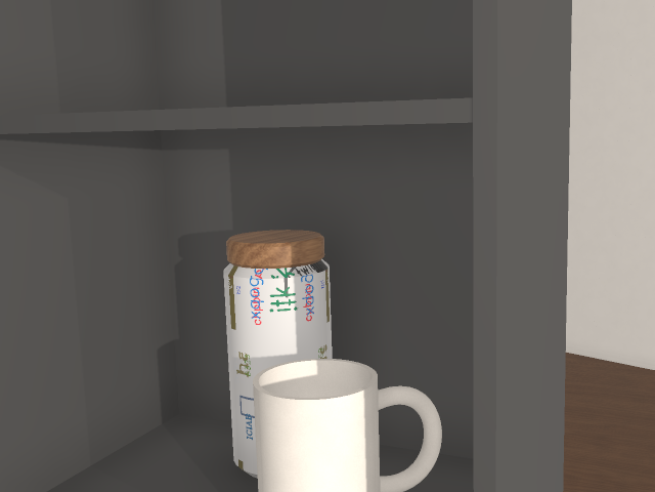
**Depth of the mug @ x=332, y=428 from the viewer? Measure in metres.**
0.372

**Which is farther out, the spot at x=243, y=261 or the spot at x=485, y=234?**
spot at x=243, y=261

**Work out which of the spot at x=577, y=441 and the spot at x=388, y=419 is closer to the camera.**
spot at x=388, y=419

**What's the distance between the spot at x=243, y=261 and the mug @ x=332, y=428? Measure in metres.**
0.125

